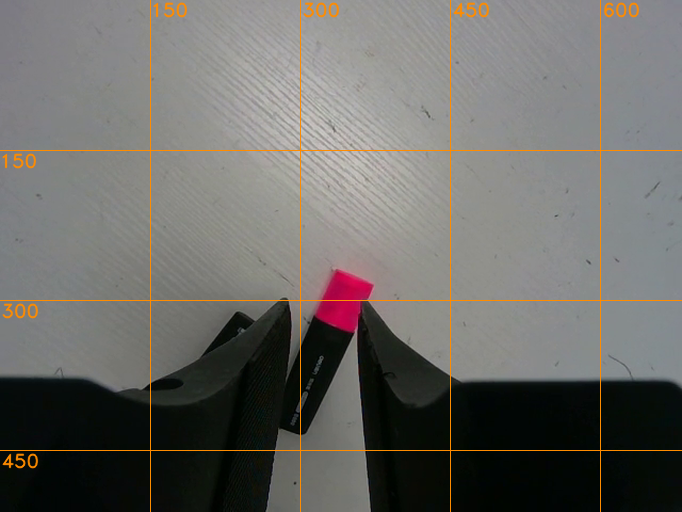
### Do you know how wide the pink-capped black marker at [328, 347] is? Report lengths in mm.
27

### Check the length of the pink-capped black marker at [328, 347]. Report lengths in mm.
105

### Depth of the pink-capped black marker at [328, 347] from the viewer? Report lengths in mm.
255

